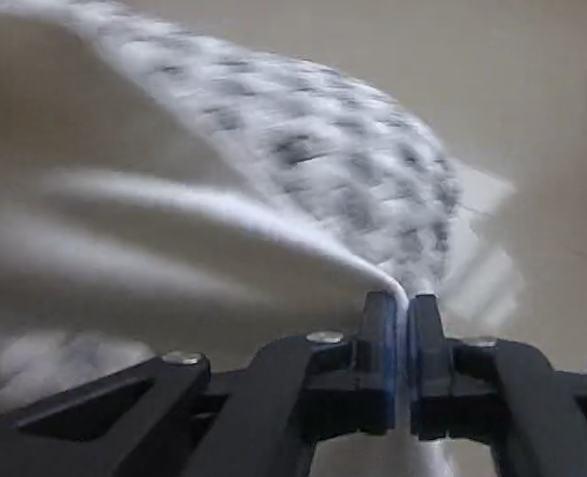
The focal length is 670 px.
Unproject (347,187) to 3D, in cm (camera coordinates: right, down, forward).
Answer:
(2.3, -2.2, 29.0)

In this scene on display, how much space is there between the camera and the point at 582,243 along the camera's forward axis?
893 millimetres

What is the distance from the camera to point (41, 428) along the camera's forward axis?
0.077m

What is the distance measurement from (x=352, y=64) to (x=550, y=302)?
18.15 inches

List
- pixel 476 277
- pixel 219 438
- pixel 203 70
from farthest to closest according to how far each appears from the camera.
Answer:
pixel 476 277, pixel 203 70, pixel 219 438

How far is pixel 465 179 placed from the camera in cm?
91.1

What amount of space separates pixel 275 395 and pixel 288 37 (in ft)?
3.143

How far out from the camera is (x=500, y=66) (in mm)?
1092

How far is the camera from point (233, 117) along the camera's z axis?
0.293 m

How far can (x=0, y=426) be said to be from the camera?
0.072 meters

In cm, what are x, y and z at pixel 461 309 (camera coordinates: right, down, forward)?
(20.0, 8.8, 78.2)

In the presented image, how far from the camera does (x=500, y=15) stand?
1.187 m

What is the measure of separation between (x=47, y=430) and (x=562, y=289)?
853 millimetres

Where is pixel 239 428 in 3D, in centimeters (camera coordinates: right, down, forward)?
(-0.7, 2.2, 7.5)

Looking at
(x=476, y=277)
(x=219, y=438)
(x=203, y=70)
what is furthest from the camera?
(x=476, y=277)

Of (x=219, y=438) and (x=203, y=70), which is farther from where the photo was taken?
(x=203, y=70)

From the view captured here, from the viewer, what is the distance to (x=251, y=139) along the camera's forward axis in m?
0.287

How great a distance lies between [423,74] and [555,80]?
28.2cm

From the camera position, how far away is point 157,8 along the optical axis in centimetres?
95.3

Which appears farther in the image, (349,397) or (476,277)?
(476,277)

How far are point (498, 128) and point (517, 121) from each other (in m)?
0.050

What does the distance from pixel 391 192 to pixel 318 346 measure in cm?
20.9
